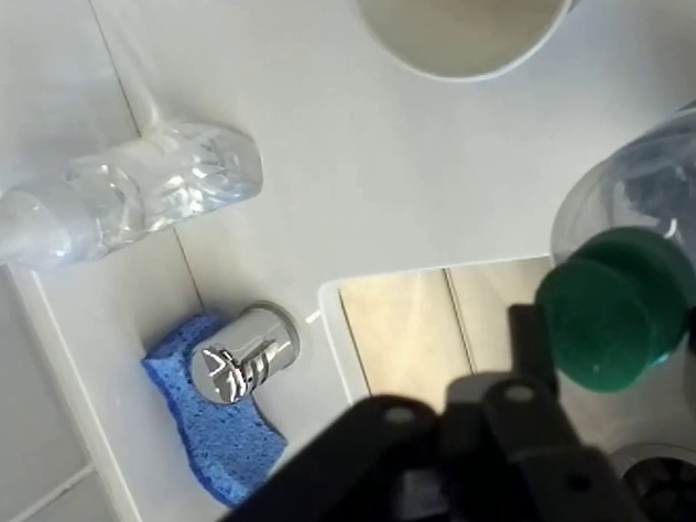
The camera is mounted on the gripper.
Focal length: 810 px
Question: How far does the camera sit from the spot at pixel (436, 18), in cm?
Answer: 31.7cm

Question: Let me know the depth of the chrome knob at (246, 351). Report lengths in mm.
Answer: 486mm

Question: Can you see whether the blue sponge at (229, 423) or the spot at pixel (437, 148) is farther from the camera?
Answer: the blue sponge at (229, 423)

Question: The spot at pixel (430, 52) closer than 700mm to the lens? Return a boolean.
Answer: true

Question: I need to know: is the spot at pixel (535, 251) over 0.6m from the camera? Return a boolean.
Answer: false

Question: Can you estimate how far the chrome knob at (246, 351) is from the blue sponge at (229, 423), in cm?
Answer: 5.8cm

